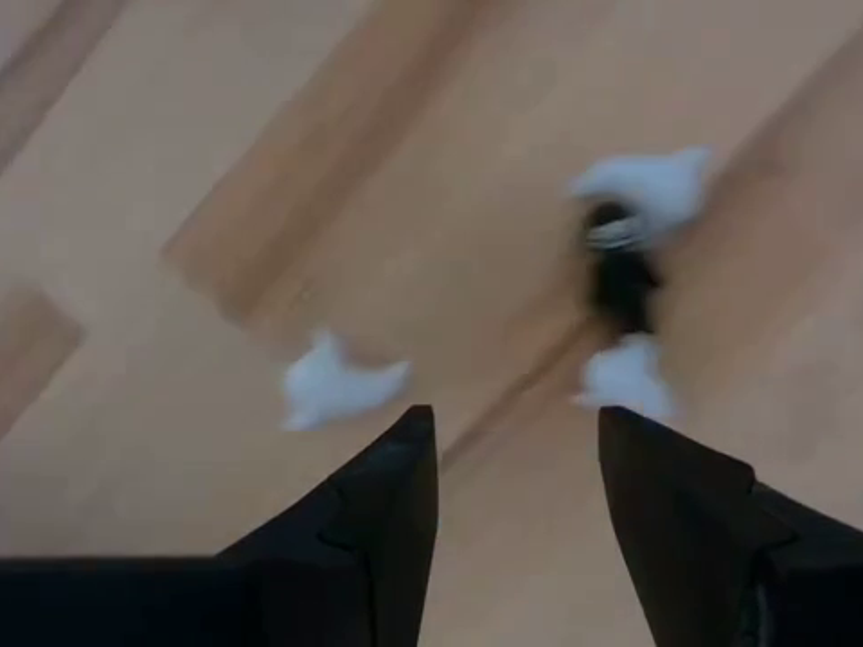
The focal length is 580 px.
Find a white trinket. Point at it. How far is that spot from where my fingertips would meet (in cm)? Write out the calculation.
Where the fingertips would meet: at (529, 429), depth ≈ 11.0 cm
White trinket: at (337, 381), depth ≈ 15.2 cm
Forward = object depth − fingertip depth = 15.2 − 11.0 = 4.2 cm
Right of the fingertips ≈ -4.6 cm
Down from the fingertips ≈ -0.5 cm
Distance = √(forward² + right² + down²) = √(4.2² + (-4.6)² + (-0.5)²) = 6.2 cm
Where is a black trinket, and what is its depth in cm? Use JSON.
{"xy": [619, 286], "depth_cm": 14.7}
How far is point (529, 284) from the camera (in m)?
0.15
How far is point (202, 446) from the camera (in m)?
0.16
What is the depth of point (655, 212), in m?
0.14
